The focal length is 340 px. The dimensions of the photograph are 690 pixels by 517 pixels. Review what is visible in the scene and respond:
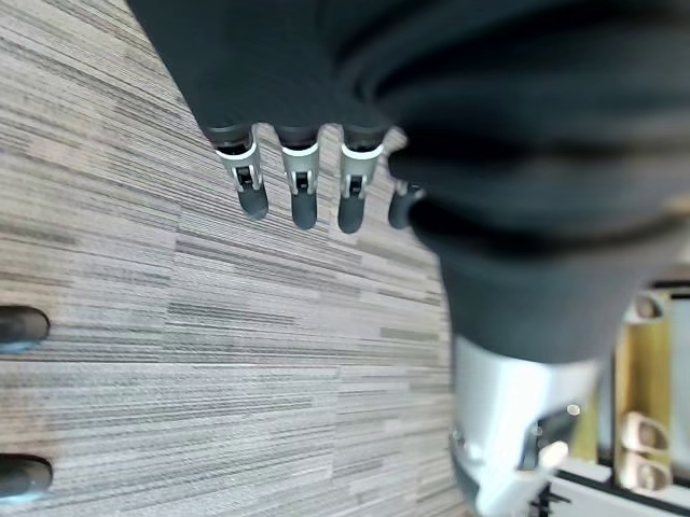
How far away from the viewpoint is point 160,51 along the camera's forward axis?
0.07 metres

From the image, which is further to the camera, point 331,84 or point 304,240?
point 304,240

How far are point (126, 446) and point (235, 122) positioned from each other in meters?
0.63

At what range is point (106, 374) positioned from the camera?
0.52m

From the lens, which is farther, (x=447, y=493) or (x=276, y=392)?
(x=447, y=493)

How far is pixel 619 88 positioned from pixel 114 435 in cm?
68.2

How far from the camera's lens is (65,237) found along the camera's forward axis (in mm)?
489

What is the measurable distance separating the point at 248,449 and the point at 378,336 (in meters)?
0.43

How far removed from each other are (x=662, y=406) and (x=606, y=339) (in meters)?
1.28

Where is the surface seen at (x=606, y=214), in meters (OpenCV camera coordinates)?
(0.038, -0.010, 0.051)

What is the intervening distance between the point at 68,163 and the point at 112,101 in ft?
0.40

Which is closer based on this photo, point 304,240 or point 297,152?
point 297,152

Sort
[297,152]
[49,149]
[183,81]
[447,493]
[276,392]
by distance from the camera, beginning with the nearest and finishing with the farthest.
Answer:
[183,81]
[297,152]
[49,149]
[276,392]
[447,493]

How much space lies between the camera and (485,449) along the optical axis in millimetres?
97

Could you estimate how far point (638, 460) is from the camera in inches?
37.25

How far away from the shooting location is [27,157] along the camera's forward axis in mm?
462

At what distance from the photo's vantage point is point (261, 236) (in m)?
0.70

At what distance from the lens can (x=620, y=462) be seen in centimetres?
93.5

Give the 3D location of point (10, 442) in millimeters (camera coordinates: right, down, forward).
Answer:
(-454, 216, 444)

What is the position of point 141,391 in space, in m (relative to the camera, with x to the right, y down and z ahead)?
(-0.340, 0.182, 0.552)

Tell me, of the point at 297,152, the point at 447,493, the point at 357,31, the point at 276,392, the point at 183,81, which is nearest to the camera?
the point at 357,31

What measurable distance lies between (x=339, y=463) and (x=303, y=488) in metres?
0.11

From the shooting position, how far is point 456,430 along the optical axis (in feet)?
0.34
